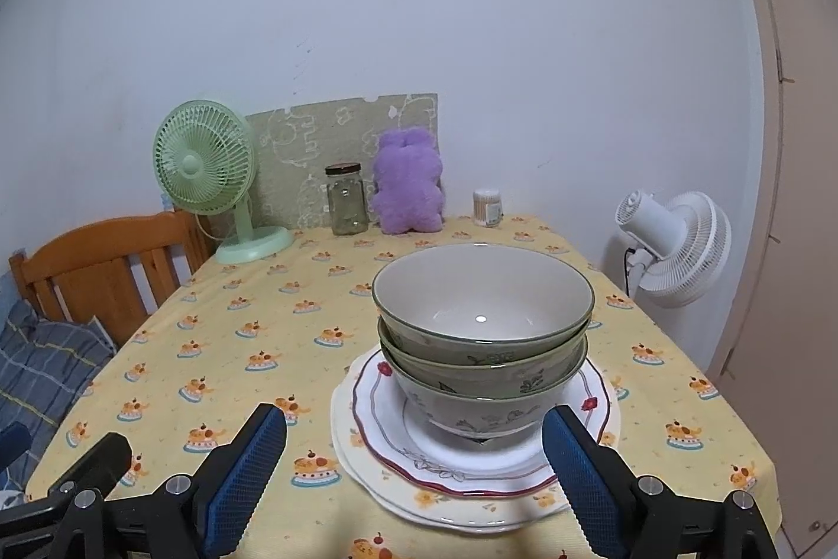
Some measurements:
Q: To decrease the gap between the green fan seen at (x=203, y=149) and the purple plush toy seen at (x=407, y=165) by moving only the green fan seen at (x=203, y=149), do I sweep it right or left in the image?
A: right
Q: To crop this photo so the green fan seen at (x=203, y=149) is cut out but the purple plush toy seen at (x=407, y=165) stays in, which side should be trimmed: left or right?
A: left
